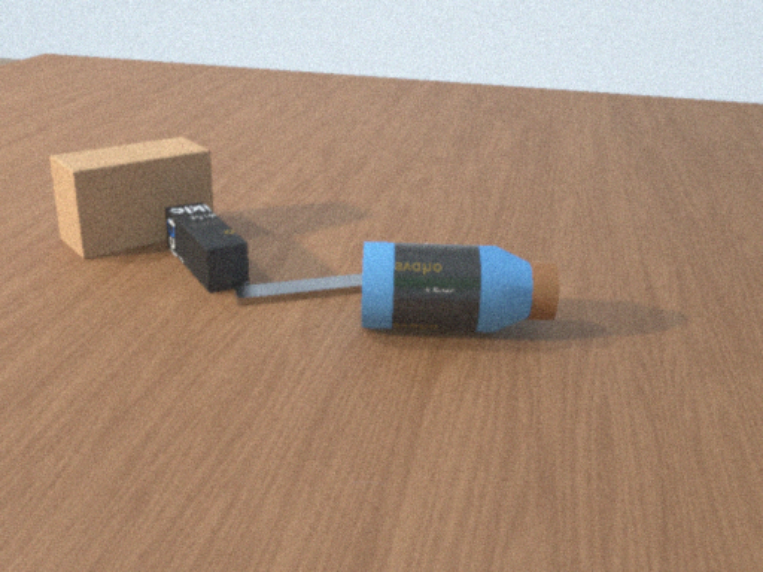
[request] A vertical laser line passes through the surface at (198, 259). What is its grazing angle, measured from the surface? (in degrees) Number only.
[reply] 0
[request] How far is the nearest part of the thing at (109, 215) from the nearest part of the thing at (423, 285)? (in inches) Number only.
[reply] 5.7
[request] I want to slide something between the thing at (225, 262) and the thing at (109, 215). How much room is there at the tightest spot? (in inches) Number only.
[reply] 0.4
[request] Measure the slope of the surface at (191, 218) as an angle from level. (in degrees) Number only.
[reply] 1
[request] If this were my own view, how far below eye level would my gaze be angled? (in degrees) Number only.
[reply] 24
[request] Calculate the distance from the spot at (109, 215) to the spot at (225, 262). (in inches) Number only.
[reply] 3.6
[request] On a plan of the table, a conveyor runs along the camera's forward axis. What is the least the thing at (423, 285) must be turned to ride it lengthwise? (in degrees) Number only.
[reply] 90
